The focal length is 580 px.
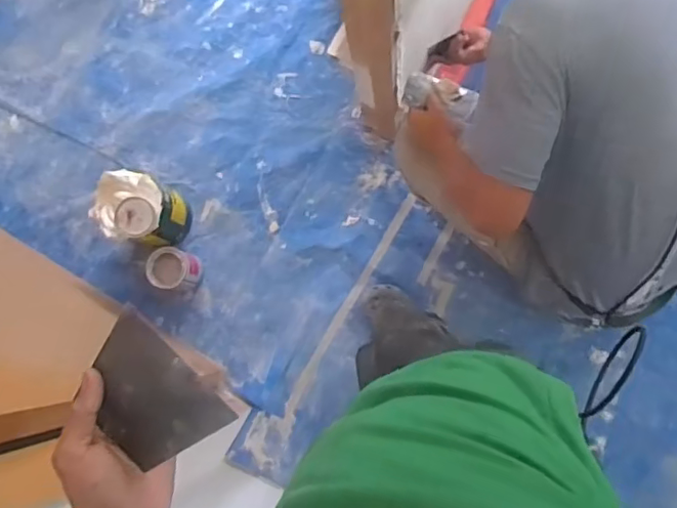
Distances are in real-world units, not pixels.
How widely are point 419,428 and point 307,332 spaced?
1.126 meters

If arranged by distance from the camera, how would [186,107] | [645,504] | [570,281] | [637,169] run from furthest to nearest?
[186,107]
[645,504]
[570,281]
[637,169]

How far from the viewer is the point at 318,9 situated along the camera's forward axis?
173.1 centimetres

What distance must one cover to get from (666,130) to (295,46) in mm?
1192

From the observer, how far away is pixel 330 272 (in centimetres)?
157.8

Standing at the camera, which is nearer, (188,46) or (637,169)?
(637,169)

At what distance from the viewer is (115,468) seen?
42.3cm

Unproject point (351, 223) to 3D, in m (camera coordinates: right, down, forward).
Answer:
(0.037, -0.083, 1.597)

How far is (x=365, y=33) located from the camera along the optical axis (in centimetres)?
105.1

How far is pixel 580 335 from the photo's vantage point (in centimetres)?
147.3

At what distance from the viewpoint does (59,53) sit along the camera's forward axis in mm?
1811

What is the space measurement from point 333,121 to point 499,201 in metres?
0.974

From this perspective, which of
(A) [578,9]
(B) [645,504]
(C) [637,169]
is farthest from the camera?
(B) [645,504]

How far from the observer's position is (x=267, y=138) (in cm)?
168.7

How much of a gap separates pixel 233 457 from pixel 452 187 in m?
0.991

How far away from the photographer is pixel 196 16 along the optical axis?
1.740 metres

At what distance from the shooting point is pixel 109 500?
0.411 metres

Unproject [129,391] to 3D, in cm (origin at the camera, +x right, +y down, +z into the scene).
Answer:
(-15.4, 10.2, 43.1)

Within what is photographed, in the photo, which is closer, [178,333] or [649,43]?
[649,43]

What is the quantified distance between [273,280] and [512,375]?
3.429 ft

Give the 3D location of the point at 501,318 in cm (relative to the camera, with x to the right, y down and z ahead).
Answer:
(41.6, 16.4, 148.0)

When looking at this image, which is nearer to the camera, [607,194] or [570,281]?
[607,194]

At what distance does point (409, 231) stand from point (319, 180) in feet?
0.957
